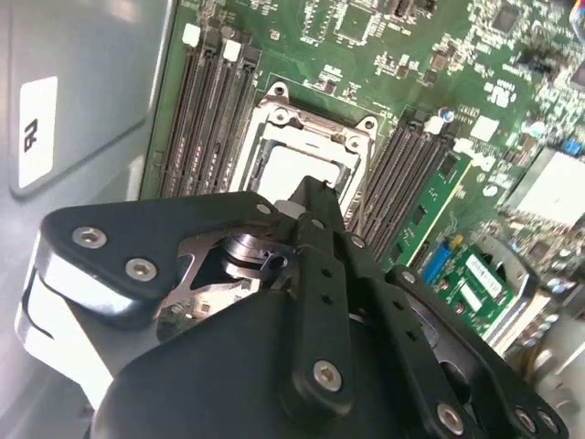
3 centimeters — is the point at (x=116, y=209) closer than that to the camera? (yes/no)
no
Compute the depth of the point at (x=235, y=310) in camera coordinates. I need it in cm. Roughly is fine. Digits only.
8
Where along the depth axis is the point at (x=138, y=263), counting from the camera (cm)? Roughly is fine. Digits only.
7
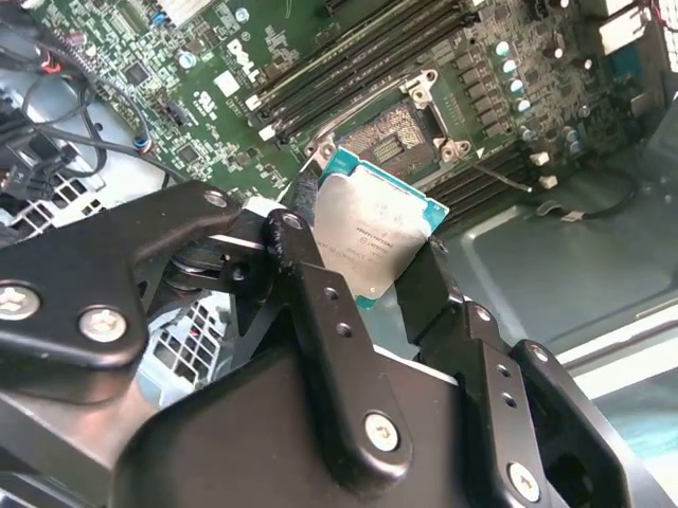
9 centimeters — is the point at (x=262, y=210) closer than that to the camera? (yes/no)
no
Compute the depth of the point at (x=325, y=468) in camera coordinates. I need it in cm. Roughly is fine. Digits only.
6
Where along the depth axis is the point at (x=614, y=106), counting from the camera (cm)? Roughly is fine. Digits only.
29
